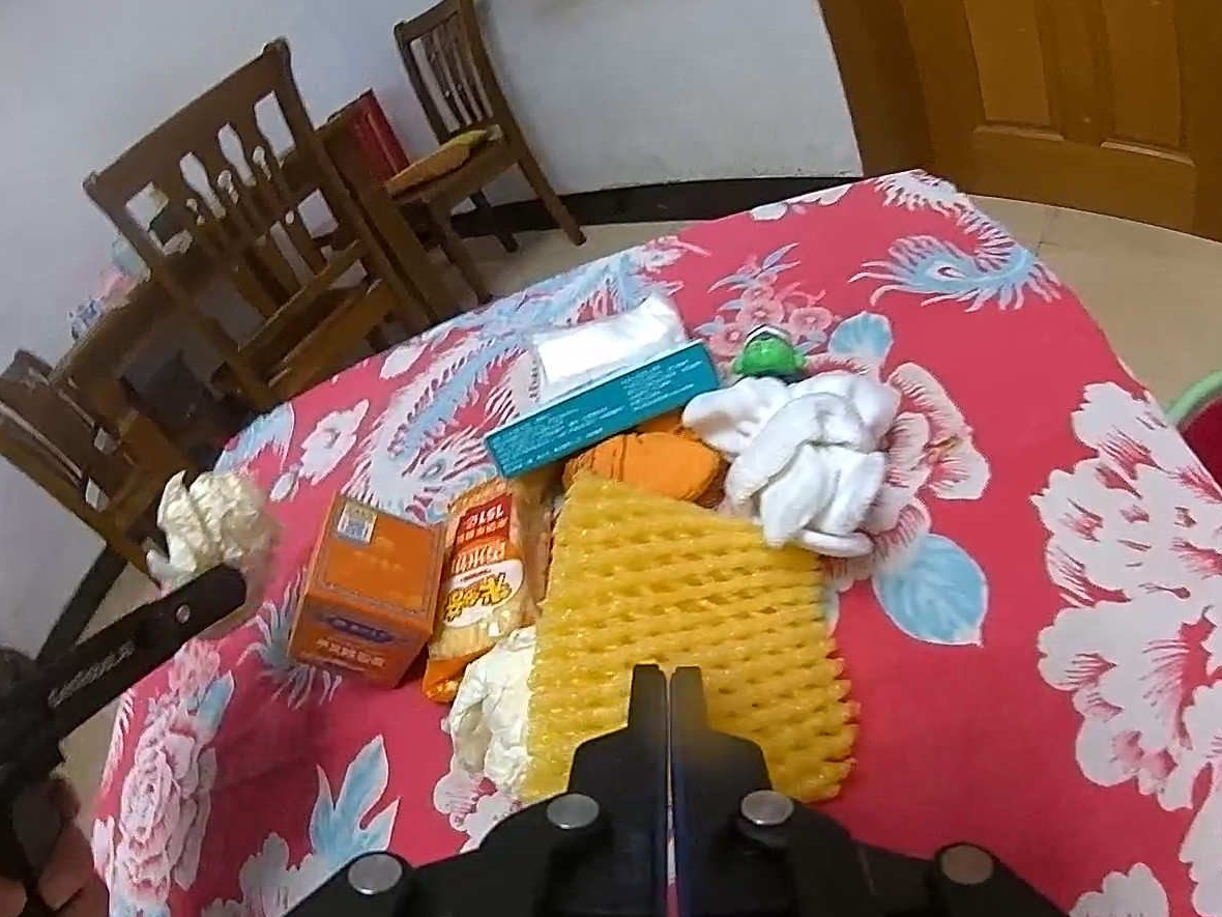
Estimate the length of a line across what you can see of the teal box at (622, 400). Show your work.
True span ≈ 9.1 cm
Opposite edges: (492, 460), (712, 360)
Span in the image = √((712 − 492)² + (460 − 360)²) = 242 px
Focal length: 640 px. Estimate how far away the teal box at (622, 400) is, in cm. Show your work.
Depth = focal length × true span / span in the image = 640 × 9.1 / 242 = 24.1 cm
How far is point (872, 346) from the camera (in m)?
0.253
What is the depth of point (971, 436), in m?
0.206
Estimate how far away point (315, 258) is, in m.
0.971
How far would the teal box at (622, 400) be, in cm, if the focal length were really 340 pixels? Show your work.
Depth = focal length × true span / span in the image = 340 × 9.1 / 242 = 12.8 cm
